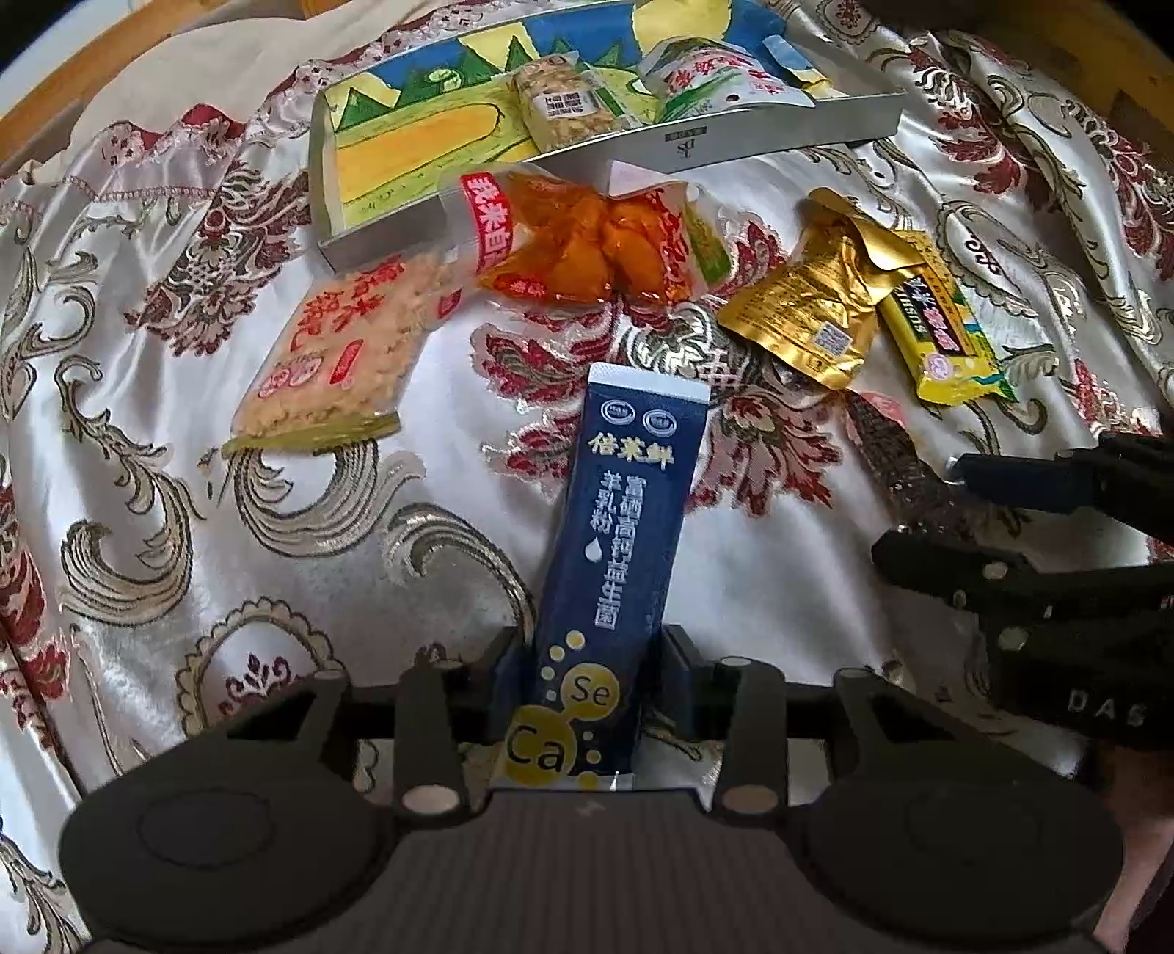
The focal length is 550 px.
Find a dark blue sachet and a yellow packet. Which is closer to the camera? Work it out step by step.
Dark blue sachet: pixel (630, 500), depth ≈ 15.6 cm
Yellow packet: pixel (946, 338), depth ≈ 19.2 cm
Compare the depths: 15.6 < 19.2
Closer: dark blue sachet
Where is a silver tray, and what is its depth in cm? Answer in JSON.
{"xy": [734, 139], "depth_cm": 22.8}
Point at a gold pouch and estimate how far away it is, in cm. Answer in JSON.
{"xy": [815, 309], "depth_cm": 20.3}
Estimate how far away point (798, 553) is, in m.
0.17
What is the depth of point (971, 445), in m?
0.18
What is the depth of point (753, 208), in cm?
22.7
